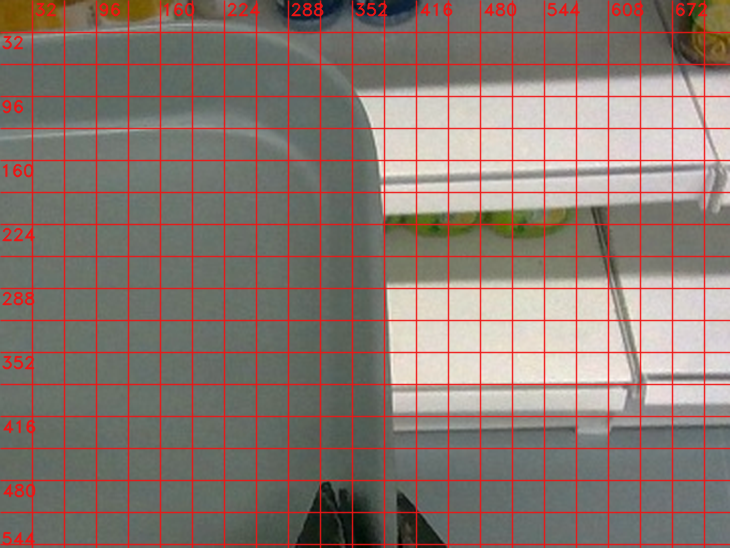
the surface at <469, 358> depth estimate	87.5 centimeters
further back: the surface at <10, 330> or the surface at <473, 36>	the surface at <473, 36>
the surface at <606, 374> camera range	86.0 centimeters
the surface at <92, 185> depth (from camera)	13.2 centimeters
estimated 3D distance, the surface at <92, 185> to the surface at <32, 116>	2.1 centimeters
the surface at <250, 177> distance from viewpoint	13.8 centimeters
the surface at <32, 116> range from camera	14.1 centimeters
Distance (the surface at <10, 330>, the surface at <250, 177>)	4.8 centimeters
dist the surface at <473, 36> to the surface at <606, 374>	37.2 centimeters
